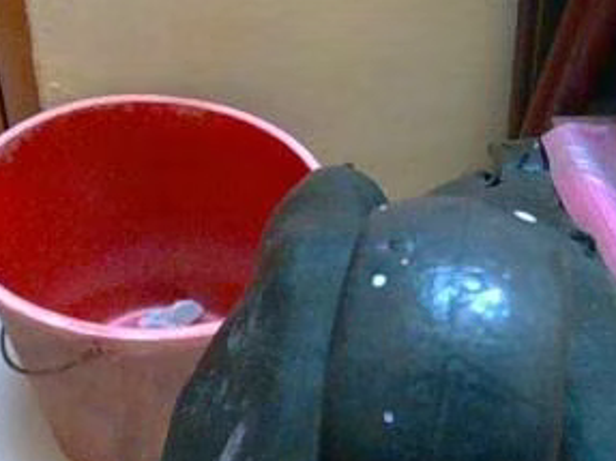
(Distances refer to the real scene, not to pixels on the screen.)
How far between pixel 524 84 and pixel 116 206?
1.347 feet

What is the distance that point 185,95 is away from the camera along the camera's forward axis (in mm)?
846

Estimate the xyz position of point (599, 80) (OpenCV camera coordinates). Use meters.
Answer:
(0.243, -0.125, 0.706)

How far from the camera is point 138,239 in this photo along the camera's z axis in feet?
2.941

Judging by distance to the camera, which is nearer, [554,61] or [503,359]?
[503,359]

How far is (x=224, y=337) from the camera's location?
73mm

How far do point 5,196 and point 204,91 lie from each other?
0.676 feet

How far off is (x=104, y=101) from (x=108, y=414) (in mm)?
273

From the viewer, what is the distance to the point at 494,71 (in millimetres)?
854

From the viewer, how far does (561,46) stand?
2.308 feet

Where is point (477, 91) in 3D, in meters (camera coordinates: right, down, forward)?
(0.173, -0.142, 0.872)

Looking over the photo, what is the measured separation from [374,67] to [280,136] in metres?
0.134

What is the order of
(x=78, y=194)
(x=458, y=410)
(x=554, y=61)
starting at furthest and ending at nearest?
(x=78, y=194) → (x=554, y=61) → (x=458, y=410)

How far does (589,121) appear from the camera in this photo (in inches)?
28.01

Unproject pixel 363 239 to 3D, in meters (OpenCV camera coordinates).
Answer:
(0.004, 0.001, 0.065)

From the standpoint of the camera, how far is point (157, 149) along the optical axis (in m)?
0.831

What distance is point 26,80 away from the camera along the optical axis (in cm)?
81.9

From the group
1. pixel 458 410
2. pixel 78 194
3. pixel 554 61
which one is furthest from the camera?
pixel 78 194

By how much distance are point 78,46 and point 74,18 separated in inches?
1.17

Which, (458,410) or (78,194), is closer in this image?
(458,410)

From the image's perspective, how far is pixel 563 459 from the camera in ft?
0.199

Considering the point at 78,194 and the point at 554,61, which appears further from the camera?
the point at 78,194
